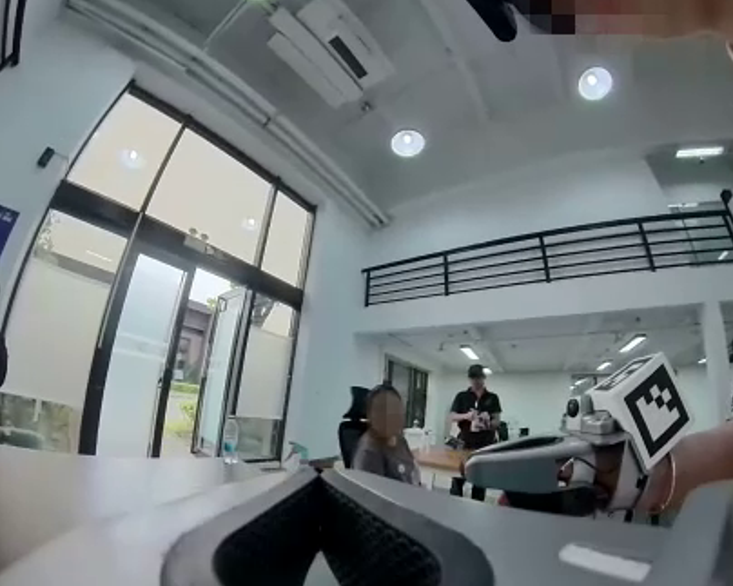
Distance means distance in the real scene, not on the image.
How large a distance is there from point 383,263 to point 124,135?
4386mm

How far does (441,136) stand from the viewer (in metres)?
4.600

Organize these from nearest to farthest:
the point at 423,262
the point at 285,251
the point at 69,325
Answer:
the point at 69,325 < the point at 285,251 < the point at 423,262

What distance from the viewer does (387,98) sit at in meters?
4.110

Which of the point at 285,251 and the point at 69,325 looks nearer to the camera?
the point at 69,325

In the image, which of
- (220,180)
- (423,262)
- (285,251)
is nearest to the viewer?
(220,180)

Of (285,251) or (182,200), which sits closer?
(182,200)

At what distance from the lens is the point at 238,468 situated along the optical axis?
87.6 cm

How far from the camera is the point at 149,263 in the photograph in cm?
234.1

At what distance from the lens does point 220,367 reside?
3.048 m

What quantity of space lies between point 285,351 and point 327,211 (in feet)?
8.141

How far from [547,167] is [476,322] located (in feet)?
9.475

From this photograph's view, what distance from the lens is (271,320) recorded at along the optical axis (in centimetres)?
366.1

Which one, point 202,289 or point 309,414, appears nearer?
point 202,289

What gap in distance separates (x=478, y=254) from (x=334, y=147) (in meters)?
3.066

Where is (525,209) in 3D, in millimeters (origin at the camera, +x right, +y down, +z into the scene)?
(2494, -1346, 4162)

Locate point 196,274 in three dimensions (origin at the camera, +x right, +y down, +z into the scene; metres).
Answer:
(-1.962, -0.268, 2.859)

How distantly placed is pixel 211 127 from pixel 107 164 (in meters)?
1.545

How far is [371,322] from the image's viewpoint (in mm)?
4806

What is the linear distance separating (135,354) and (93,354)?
0.412 metres

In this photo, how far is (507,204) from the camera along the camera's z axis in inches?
171.73

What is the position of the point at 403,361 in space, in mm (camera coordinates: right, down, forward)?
(935, 1662, 6617)

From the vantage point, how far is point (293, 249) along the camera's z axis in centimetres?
429.8
